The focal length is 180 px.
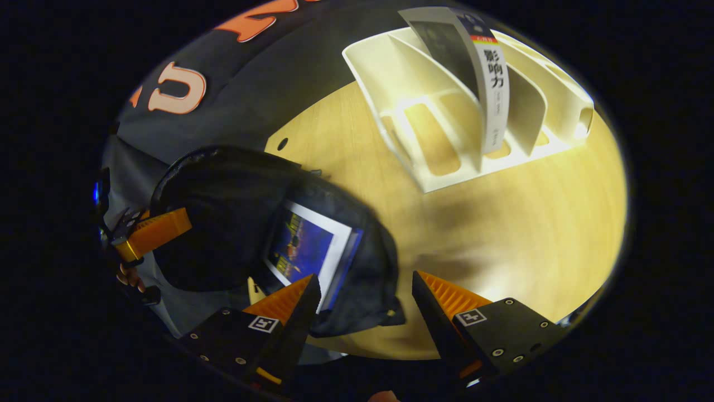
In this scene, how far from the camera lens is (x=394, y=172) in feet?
0.883

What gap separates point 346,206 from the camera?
245 millimetres

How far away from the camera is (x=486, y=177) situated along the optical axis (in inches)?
7.66

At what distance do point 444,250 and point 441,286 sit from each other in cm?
11.8

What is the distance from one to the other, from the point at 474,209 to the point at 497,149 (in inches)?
4.48

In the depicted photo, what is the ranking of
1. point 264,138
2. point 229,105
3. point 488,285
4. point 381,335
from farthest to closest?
1. point 264,138
2. point 229,105
3. point 381,335
4. point 488,285

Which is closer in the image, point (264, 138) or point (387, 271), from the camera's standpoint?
point (387, 271)

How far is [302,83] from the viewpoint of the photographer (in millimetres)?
369

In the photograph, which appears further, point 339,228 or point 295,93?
point 295,93

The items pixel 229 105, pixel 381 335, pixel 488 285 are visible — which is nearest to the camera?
pixel 488 285

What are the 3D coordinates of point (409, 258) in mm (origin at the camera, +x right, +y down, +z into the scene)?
(71, 84, 233)

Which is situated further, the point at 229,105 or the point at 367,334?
the point at 229,105

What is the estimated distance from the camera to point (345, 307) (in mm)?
231

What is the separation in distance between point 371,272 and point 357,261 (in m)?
0.026

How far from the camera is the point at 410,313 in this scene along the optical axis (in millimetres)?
211

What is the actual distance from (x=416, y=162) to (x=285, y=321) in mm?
271

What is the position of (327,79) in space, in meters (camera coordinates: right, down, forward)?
(-0.085, -0.399, 0.375)

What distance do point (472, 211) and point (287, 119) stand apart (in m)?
0.616

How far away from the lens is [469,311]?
0.205 ft

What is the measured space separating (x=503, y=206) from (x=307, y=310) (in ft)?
0.812

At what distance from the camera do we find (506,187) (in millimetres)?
175

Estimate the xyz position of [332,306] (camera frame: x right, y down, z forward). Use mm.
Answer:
(-38, 170, 224)

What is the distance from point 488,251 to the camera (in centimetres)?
17.4
